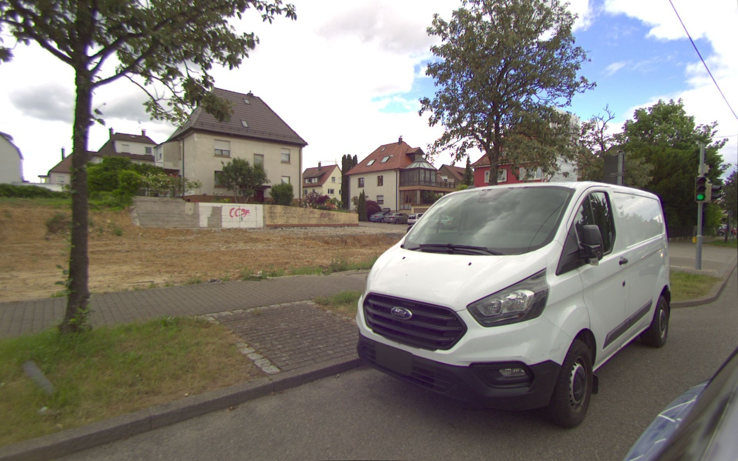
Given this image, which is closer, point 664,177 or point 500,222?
point 500,222

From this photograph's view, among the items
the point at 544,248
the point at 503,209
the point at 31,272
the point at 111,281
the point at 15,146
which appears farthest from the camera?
the point at 15,146

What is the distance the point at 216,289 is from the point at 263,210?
2845 centimetres

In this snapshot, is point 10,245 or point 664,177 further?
point 664,177

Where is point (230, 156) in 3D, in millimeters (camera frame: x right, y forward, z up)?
(-12584, 35910, 6332)

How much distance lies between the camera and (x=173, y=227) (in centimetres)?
2902

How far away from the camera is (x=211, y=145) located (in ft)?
114

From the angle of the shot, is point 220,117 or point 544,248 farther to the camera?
point 220,117

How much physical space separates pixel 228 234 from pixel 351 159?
41658 mm

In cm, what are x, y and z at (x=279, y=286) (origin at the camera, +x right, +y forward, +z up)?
(-163, 736, -112)

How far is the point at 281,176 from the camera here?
3987cm

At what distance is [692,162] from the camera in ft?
90.1

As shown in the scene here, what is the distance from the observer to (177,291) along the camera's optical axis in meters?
6.68

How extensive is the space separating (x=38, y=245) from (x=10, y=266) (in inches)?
274

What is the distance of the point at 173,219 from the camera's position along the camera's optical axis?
29.7m

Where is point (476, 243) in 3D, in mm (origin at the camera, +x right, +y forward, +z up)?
(965, 3264, -143)

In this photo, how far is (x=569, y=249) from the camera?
9.84ft

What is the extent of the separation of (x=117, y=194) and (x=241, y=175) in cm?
956

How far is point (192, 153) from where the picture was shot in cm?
3423

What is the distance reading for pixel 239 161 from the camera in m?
33.0

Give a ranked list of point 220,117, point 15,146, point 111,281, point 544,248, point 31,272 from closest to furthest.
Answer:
point 544,248 < point 220,117 < point 111,281 < point 31,272 < point 15,146

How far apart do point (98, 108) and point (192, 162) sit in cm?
3332

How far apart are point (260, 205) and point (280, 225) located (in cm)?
258
